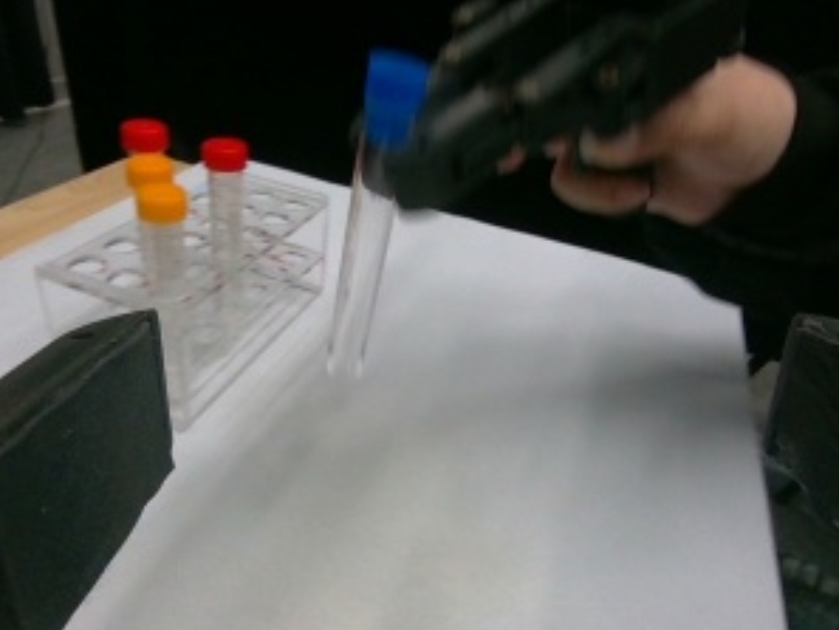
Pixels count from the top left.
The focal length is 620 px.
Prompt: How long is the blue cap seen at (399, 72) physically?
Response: 2.4 centimetres

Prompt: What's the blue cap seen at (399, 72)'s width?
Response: 1.4 centimetres

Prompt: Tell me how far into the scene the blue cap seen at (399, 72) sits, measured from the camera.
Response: 16.1 centimetres

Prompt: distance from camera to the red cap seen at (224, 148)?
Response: 29.7 centimetres

